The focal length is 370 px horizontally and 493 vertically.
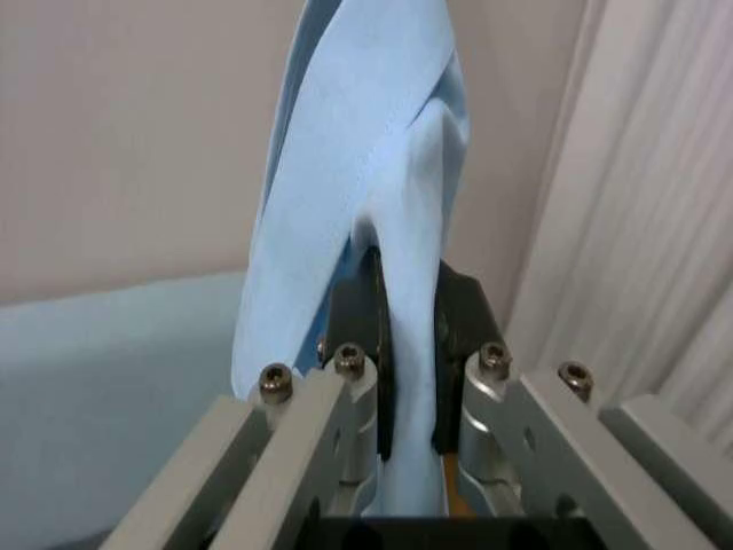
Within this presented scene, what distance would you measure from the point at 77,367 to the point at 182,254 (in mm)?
218

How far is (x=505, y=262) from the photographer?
3.043 ft

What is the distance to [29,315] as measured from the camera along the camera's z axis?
650 millimetres

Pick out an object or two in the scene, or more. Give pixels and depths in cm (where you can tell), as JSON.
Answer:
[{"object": "curtain", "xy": [640, 206], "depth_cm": 59.1}, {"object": "shirt", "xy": [367, 150]}]

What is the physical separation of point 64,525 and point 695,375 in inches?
45.14

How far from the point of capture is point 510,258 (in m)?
0.922

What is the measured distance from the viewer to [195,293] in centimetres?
70.1

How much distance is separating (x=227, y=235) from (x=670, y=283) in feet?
2.438

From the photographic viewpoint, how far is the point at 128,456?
0.714 metres

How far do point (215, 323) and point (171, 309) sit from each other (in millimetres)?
85

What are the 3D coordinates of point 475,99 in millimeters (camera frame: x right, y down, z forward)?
(215, -250, 707)

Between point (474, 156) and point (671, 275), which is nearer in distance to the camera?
point (671, 275)

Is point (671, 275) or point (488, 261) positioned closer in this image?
point (671, 275)

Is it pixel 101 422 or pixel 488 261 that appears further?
pixel 488 261

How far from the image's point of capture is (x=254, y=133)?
0.638 metres

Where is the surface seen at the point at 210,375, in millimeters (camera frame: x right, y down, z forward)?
(-280, 139, 684)

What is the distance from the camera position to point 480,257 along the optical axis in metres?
0.899

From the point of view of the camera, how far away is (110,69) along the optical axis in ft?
1.788
